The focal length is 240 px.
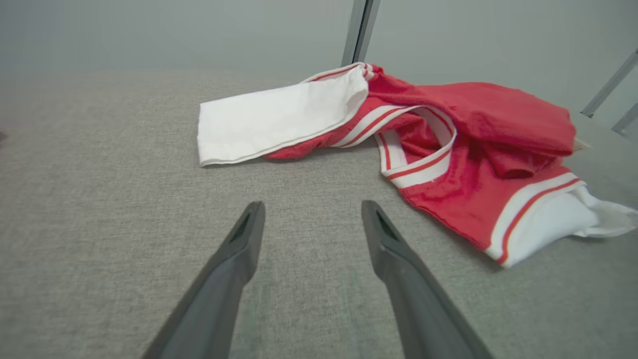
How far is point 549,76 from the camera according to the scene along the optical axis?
0.79 m

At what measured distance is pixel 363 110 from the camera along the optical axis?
192 mm

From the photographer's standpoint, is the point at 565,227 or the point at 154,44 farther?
the point at 154,44

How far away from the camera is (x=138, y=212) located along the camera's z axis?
14.2cm

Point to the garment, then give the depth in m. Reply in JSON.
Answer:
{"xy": [448, 149], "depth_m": 0.188}

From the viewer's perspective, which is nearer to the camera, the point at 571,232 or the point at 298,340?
the point at 298,340

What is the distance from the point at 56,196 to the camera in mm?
141

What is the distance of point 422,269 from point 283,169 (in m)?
0.13

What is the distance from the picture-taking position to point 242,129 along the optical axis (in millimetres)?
189

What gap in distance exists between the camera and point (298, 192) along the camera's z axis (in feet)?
0.55

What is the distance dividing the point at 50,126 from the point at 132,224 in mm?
142

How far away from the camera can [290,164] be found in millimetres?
188

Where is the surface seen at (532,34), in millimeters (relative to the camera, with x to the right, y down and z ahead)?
(629, -463, 680)

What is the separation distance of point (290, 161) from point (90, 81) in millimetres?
263

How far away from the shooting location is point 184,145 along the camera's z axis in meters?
0.19

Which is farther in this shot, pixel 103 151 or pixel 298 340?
pixel 103 151

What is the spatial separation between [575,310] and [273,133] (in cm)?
23.3

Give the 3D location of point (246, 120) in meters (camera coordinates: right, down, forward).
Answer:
(-0.059, -0.056, 0.195)
